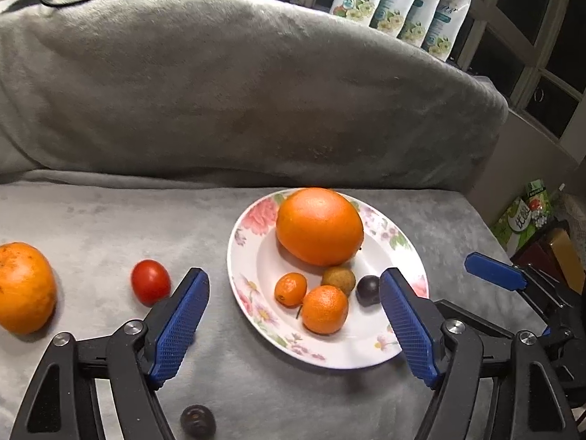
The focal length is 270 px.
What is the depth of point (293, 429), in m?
0.135
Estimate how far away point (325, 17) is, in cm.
21.7
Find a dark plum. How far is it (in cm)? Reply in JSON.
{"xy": [368, 289], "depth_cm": 21.9}
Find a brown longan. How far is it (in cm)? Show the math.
Pixel: (339, 279)
Endpoints: (324, 271), (355, 286)
Size in pixels = √((355 − 324)² + (286 − 271)²) = 34 px
True size ≈ 2.9 cm
Distance = focal length × true size ÷ size in pixels = 270 × 2.9 ÷ 34 = 23.0 cm
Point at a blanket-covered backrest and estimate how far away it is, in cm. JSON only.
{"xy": [211, 81], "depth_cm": 21.2}
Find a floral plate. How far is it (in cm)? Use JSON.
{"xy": [251, 259], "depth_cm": 21.4}
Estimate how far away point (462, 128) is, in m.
0.346
